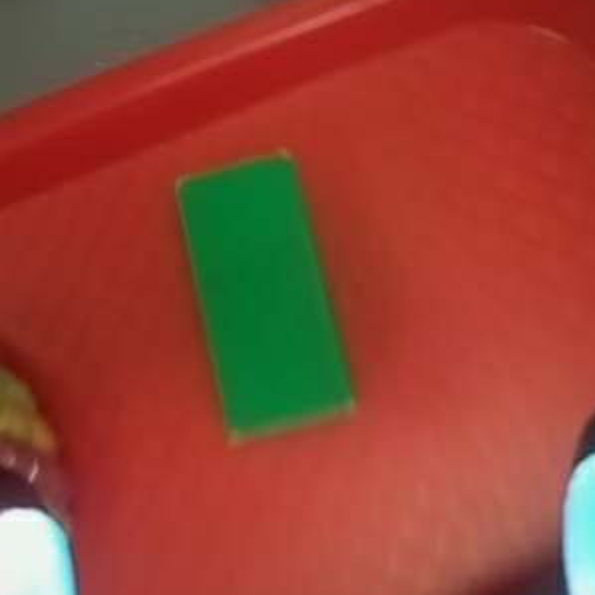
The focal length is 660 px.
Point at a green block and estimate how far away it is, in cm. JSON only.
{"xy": [245, 223], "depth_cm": 15.8}
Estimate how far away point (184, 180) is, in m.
0.16
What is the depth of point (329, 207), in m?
0.17
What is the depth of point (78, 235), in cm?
16.6
